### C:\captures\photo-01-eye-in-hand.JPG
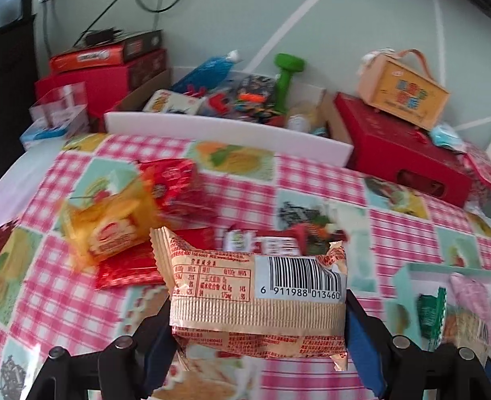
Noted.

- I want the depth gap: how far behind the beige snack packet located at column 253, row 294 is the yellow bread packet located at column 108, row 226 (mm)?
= 91
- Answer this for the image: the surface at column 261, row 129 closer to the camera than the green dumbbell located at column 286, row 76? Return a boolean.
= true
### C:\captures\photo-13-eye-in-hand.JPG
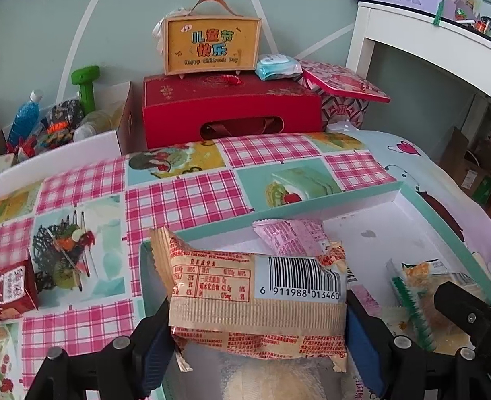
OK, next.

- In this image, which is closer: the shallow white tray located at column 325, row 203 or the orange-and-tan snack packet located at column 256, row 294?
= orange-and-tan snack packet
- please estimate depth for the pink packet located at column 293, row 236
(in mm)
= 177
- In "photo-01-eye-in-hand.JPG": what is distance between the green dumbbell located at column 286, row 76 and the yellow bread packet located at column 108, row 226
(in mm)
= 522
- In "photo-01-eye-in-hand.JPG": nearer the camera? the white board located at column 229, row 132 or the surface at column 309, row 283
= surface at column 309, row 283
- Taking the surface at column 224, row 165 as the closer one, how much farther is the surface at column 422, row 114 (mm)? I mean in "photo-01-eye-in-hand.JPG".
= 167
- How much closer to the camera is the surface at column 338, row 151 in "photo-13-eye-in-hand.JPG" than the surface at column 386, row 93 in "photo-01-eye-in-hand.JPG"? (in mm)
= 136
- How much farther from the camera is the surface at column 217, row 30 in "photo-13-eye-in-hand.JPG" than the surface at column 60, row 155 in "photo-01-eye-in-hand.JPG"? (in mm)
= 142
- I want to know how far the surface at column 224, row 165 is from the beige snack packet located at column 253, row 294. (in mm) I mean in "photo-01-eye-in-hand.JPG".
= 240
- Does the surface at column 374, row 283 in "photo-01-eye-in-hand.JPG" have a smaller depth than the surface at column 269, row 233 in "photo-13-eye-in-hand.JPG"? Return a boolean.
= false
